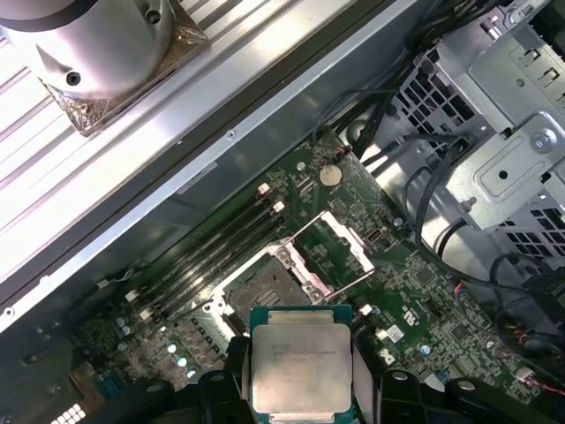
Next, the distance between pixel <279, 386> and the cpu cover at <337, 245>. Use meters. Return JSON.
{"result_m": 0.180}
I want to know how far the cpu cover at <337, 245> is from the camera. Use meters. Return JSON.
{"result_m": 0.315}
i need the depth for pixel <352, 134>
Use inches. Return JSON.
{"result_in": 13.3}
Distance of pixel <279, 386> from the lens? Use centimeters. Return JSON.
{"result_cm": 15.0}
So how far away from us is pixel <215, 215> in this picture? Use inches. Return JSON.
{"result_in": 12.5}
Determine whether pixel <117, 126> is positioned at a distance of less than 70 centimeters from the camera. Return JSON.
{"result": true}
